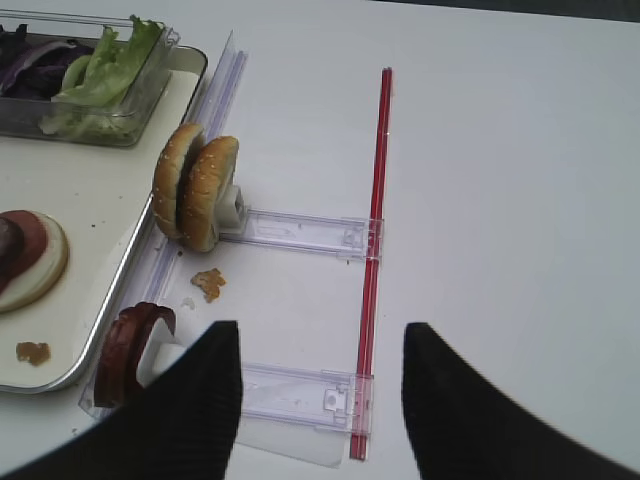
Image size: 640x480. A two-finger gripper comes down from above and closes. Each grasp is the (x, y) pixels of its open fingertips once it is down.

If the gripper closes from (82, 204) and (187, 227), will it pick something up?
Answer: No

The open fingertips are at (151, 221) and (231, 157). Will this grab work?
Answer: No

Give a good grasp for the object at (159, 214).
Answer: [[143, 175], [253, 183]]

